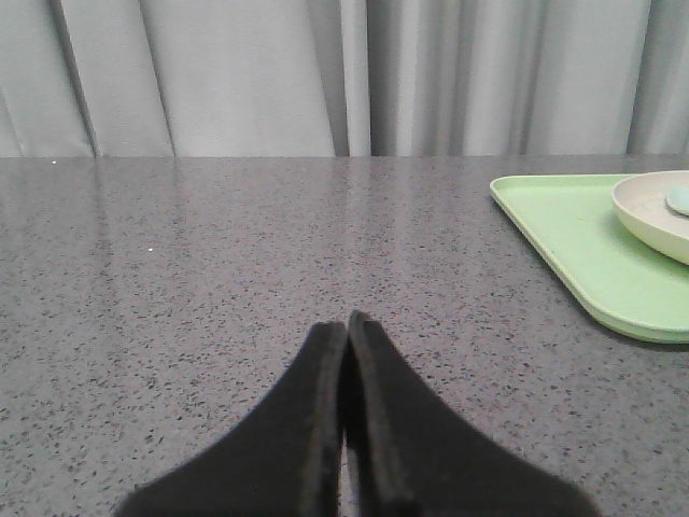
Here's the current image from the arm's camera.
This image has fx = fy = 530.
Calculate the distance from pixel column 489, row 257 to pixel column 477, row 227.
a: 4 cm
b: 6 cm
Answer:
b: 6 cm
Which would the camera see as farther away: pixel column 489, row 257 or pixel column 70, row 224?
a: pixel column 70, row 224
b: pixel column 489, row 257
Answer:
a: pixel column 70, row 224
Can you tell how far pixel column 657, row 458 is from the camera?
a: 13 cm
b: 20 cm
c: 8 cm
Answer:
b: 20 cm
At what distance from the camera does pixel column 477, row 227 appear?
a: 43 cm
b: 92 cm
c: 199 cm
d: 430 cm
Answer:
a: 43 cm
